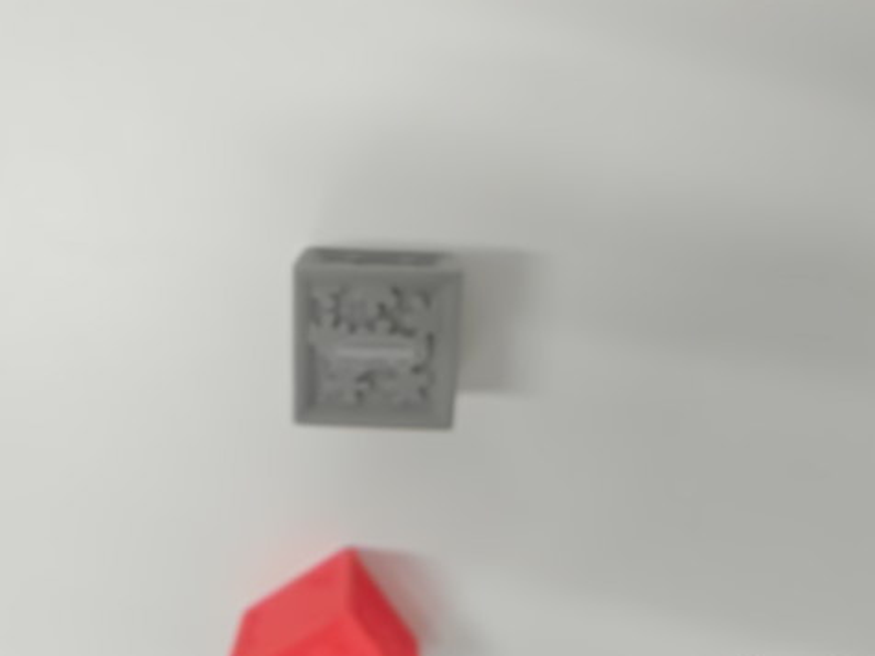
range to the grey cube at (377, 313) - 30.3 cm
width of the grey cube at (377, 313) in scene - 5.3 cm
